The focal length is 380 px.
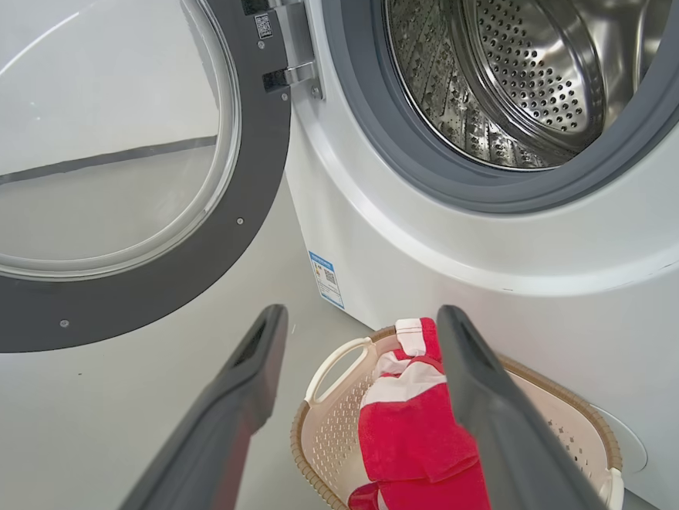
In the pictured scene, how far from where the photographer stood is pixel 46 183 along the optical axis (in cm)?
36.3

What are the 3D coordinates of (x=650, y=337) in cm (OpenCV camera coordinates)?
(24.3, 6.4, 28.3)

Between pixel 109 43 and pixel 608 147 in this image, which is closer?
pixel 608 147

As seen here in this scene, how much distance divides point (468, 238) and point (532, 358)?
0.142m

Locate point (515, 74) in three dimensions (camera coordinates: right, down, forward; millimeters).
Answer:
(279, -287, 588)

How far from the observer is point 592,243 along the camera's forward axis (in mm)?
301

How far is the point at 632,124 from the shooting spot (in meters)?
0.238

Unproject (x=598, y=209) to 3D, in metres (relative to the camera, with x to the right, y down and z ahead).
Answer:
(0.201, -0.035, 0.286)

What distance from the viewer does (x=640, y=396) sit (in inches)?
12.40

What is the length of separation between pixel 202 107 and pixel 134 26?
90mm

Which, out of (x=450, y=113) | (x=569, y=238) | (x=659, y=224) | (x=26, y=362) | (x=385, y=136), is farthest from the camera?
(x=26, y=362)

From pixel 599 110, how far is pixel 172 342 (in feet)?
2.751

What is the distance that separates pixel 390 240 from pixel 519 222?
16.4 cm

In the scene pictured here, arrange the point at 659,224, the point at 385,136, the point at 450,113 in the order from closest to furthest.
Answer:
the point at 659,224, the point at 385,136, the point at 450,113

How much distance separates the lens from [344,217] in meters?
0.523

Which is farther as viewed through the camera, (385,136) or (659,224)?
(385,136)

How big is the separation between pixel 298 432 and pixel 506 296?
0.257 m

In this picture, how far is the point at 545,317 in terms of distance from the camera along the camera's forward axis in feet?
1.150

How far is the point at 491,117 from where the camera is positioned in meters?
0.608

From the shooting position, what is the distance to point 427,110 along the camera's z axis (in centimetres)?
47.6

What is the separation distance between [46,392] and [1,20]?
2.226 ft

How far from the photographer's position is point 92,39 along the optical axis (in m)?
0.337
